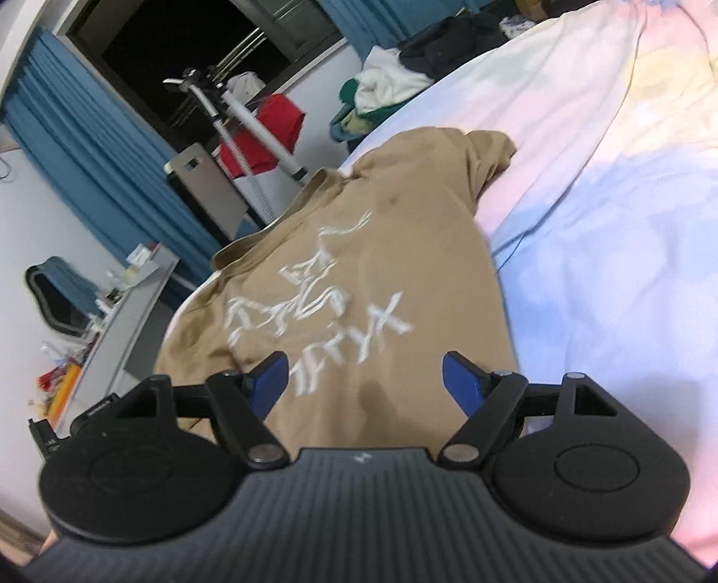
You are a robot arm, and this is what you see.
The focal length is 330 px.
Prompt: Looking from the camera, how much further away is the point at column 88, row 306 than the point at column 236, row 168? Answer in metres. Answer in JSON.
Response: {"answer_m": 0.22}

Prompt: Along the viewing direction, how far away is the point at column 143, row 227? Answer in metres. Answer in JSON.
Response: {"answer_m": 1.76}

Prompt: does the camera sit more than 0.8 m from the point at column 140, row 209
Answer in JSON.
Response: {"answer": true}

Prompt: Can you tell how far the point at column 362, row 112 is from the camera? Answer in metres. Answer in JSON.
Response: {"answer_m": 1.01}

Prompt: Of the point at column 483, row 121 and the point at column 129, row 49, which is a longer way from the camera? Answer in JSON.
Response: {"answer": "point at column 129, row 49"}

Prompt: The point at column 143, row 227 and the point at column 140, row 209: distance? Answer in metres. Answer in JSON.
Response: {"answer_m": 0.12}

